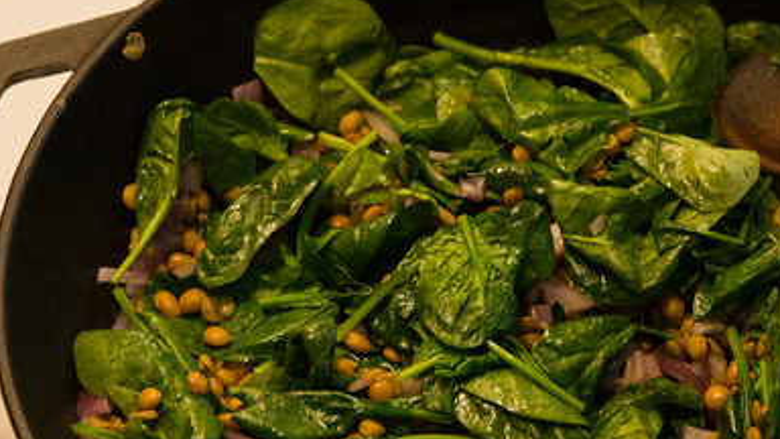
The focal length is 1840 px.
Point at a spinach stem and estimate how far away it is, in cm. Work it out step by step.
Location: (506, 57)
Opposite edges: (431, 39), (592, 76)
Size in pixels = sqrt((592 - 431)^2 + (76 - 39)^2) = 165 px
Real size: about 5.1 cm
Depth = focal length * real size / size in pixels = 1840 * 5.1 / 165 = 56.9 cm
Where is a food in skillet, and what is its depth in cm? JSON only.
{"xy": [514, 364], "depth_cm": 51.6}
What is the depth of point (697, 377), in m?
0.53
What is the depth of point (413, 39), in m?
0.59
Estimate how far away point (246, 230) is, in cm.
54.1
